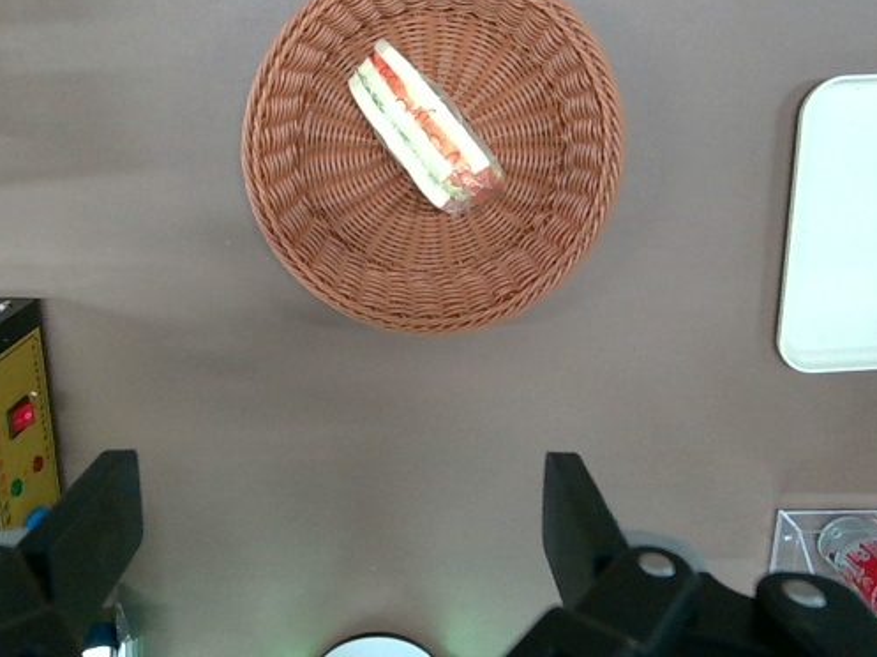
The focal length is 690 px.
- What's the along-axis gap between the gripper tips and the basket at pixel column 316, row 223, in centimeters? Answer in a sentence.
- The remaining forward travel before the fingers are even with the basket at pixel column 316, row 223 is 42.2 cm.
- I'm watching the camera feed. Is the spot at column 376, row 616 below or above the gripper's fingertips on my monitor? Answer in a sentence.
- The spot at column 376, row 616 appears below the gripper's fingertips in the frame.
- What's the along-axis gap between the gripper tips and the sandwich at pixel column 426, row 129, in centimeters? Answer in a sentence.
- The remaining forward travel before the fingers are even with the sandwich at pixel column 426, row 129 is 33.1 cm.
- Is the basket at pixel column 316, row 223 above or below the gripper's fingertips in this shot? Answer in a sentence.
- In the shot, the basket at pixel column 316, row 223 is above the gripper's fingertips.
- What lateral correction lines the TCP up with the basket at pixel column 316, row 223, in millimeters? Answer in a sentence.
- I need to move sideways to line up with the basket at pixel column 316, row 223, and the move is 54 mm to the left.
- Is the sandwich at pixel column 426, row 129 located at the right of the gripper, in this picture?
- yes
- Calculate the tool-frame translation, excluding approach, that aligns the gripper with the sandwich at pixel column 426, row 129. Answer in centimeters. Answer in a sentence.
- To line the gripper up with the sandwich at pixel column 426, row 129 in its own frame, it should move 3.3 cm to the right and 7.7 cm up.
